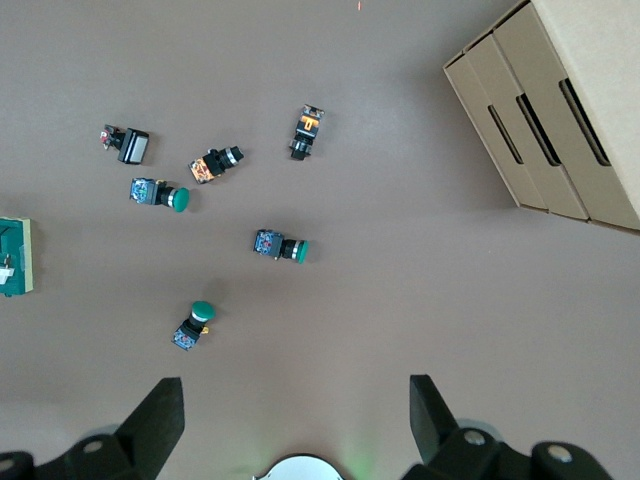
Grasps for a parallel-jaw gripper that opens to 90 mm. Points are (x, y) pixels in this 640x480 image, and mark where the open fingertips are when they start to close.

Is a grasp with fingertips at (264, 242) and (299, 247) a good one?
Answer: No

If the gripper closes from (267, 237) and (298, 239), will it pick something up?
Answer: No

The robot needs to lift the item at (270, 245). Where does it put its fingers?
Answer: [[277, 261], [287, 227]]

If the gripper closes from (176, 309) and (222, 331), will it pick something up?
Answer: Yes

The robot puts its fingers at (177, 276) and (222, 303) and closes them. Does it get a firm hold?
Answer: No

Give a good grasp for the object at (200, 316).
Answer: [[181, 314], [213, 333]]

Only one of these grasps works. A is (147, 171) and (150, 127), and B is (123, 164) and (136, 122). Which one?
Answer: B

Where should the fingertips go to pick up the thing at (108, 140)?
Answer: [[118, 163], [131, 119]]

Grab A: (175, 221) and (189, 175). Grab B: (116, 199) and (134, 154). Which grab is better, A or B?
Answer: A

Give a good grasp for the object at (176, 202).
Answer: [[160, 210], [166, 175]]

